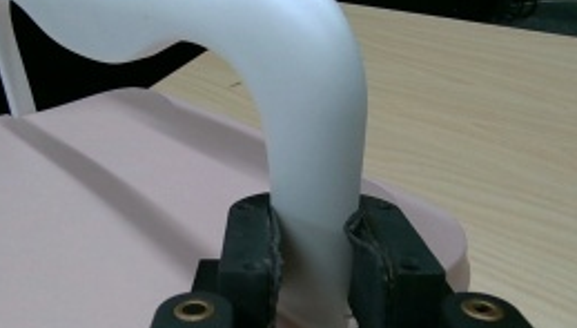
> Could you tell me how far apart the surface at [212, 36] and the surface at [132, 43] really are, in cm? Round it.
approximately 3 cm
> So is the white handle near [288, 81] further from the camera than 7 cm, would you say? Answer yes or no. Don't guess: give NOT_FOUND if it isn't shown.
yes
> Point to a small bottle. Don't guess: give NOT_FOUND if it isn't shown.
NOT_FOUND
